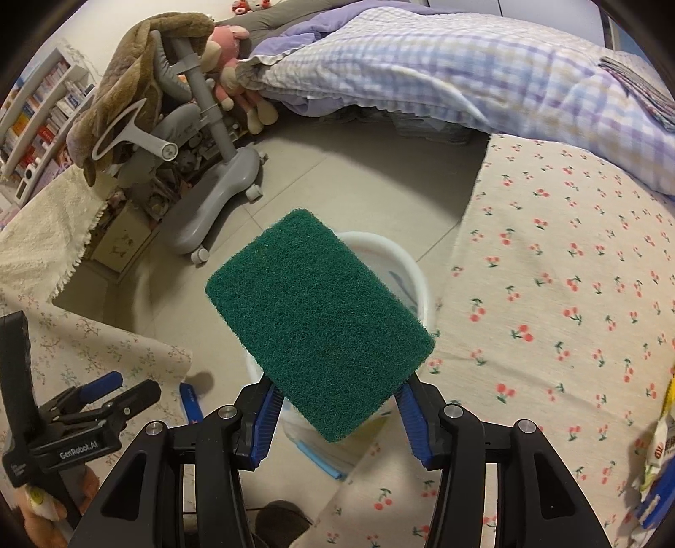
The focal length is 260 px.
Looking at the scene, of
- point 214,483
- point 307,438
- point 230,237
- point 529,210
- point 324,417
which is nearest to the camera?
point 214,483

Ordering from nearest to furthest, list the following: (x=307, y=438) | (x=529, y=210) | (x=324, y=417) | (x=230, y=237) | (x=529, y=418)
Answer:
(x=324, y=417) → (x=529, y=418) → (x=529, y=210) → (x=307, y=438) → (x=230, y=237)

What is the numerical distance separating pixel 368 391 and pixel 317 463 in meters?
0.326

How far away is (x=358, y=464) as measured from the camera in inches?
6.65

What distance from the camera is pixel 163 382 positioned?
1.652 feet

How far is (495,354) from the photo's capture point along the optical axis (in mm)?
157

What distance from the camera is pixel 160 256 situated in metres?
1.074

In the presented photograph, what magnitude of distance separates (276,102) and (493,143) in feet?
4.197

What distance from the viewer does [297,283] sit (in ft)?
0.312

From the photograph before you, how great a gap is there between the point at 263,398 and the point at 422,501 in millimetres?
140

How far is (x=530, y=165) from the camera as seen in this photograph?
8.30 inches

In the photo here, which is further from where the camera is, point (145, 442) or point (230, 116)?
point (230, 116)

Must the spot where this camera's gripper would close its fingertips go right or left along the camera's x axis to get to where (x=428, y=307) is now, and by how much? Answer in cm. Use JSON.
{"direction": "right", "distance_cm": 6.4}

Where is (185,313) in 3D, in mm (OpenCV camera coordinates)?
(-537, 56, 795)

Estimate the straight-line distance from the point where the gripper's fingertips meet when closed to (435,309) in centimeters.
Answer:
10.1

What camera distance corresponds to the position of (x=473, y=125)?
1.255ft

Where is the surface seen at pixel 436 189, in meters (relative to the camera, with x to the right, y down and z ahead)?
(0.272, -0.301, 0.648)

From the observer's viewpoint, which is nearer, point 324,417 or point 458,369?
point 324,417

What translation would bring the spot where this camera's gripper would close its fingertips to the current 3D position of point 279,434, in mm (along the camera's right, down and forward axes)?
(-132, 265, 374)

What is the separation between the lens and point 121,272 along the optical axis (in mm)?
1209

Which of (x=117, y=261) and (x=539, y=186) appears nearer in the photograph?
(x=539, y=186)

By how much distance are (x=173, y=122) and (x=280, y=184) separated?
48.5cm

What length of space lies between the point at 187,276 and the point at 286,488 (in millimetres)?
819

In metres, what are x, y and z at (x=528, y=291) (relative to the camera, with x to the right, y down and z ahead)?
(0.147, -0.004, 0.163)

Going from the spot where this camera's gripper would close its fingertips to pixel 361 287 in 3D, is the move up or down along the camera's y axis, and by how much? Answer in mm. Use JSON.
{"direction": "up", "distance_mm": 40}

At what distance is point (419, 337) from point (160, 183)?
1.606 meters

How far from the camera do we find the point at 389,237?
2.066 feet
